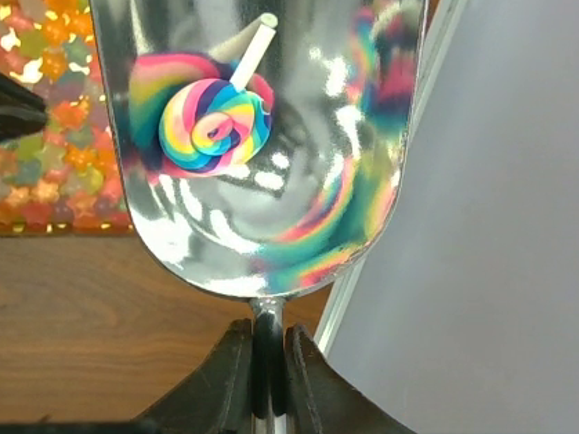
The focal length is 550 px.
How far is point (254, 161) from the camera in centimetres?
11.3

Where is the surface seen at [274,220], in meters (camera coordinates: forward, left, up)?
(0.117, 0.003, -0.001)

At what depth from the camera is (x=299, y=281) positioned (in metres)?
0.12

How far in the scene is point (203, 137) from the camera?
109 mm

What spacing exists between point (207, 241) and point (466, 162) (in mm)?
459

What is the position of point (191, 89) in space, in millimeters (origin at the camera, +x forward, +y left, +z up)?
(106, 19, 24)

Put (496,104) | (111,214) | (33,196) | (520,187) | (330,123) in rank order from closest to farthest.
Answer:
(330,123) < (33,196) < (111,214) < (520,187) < (496,104)

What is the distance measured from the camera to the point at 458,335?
1.551 ft

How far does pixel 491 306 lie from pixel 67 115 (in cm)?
36.5

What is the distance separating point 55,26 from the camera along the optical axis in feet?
1.23

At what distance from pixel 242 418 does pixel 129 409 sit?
0.42m

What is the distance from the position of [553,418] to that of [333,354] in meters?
0.23

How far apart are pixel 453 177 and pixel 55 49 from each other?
1.200 ft

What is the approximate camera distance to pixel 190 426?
75 mm

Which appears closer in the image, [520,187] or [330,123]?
[330,123]

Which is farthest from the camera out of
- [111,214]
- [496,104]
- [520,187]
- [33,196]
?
[496,104]

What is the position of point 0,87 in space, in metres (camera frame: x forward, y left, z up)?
(0.228, 0.121, 0.054)

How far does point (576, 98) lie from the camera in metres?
0.46

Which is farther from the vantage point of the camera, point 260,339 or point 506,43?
point 506,43

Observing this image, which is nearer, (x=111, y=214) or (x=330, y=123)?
(x=330, y=123)

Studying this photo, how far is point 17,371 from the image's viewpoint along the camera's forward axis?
0.41 m

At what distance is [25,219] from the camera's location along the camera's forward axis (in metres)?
0.39

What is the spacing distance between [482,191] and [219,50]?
1.450 ft
